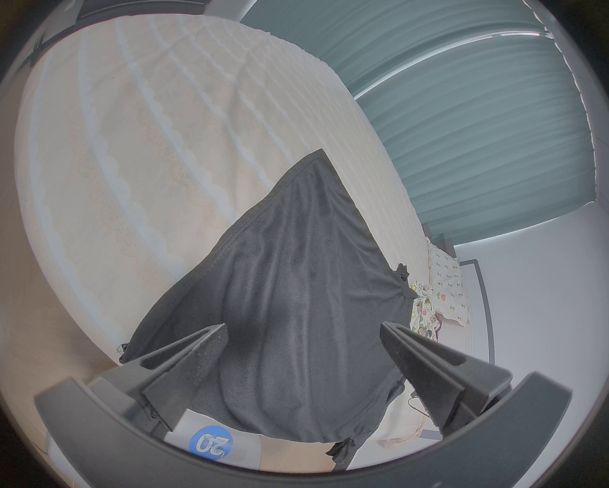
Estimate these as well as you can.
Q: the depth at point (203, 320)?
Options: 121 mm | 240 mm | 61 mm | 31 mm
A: 121 mm
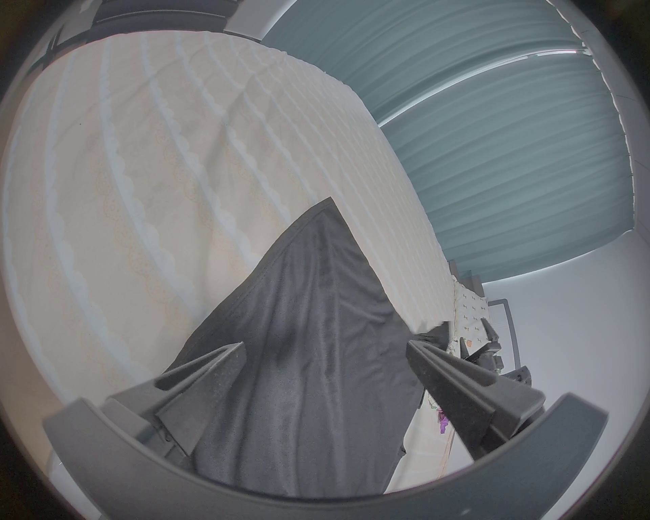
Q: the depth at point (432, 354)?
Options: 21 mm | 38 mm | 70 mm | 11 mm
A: 70 mm
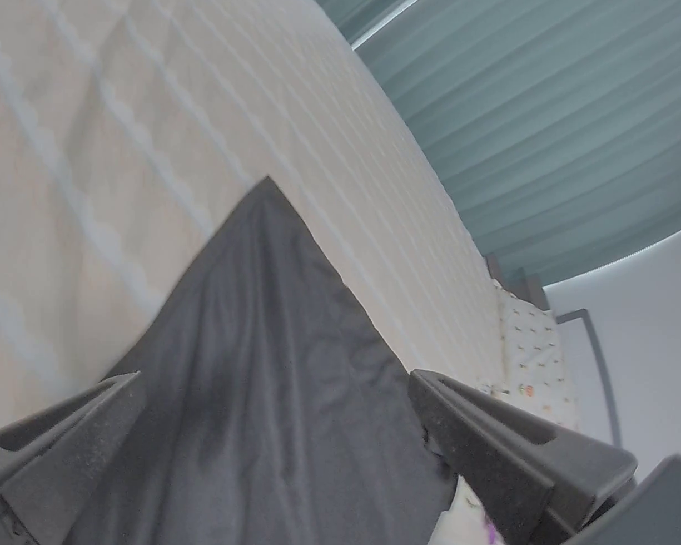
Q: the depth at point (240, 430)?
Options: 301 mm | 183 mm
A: 183 mm
